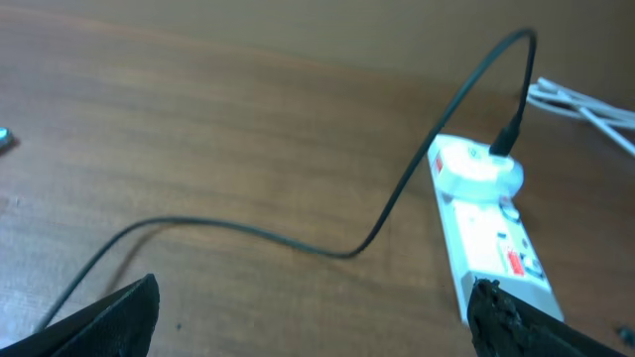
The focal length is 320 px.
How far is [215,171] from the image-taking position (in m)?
0.295

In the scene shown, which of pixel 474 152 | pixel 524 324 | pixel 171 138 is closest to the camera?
pixel 524 324

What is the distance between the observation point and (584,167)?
1.305ft

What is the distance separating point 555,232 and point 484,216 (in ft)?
0.314

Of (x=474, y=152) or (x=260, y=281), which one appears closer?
(x=260, y=281)

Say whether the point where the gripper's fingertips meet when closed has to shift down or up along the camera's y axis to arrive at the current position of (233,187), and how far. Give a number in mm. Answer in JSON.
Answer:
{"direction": "up", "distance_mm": 26}

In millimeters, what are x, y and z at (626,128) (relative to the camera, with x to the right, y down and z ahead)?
(489, -77, 501)

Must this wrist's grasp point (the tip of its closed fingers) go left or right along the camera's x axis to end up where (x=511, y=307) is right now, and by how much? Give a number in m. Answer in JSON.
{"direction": "right", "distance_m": 0.047}

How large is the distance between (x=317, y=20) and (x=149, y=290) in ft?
1.616

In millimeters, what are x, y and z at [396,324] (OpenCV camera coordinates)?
(54, 98, 212)

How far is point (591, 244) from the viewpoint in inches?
11.66

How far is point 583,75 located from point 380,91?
342 mm

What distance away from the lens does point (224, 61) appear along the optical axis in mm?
466

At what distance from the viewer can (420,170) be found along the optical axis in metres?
0.342

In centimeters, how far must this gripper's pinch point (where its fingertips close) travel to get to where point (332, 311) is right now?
13.0

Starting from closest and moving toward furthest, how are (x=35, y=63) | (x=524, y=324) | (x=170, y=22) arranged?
(x=524, y=324)
(x=35, y=63)
(x=170, y=22)

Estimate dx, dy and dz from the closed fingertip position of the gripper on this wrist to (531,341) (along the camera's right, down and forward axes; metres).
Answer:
(0.047, 0.001, -0.026)

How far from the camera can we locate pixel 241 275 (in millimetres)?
223

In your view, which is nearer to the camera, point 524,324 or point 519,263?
point 524,324

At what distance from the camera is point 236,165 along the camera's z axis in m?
0.305

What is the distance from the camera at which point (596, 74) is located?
1.673ft

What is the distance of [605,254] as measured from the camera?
28.9cm

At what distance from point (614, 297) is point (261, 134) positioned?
0.342m

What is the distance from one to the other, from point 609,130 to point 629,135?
0.238 ft

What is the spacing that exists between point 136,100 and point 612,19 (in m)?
0.652

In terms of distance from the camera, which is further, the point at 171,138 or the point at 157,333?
the point at 171,138

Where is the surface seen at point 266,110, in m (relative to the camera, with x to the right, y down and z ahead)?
(-0.058, -0.080, 0.386)
